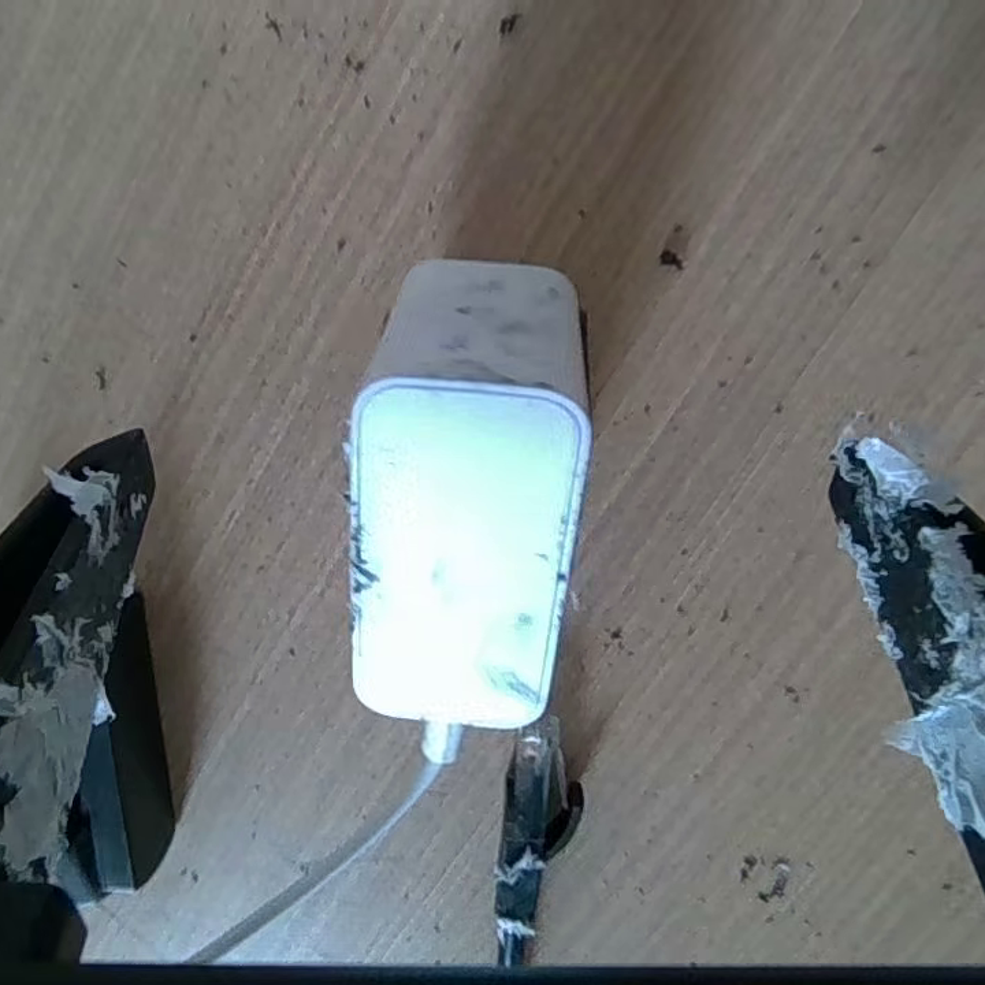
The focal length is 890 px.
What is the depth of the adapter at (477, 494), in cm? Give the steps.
True size: about 2.8 cm
Opposite edges: (350, 483), (580, 504)
Size in pixels = sqrt((580 - 350)^2 + (504 - 483)^2) = 231 px
Depth = focal length * true size / size in pixels = 890 * 2.8 / 231 = 10.8 cm
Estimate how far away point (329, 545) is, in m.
0.174
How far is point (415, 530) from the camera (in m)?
0.113
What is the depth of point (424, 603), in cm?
11.9
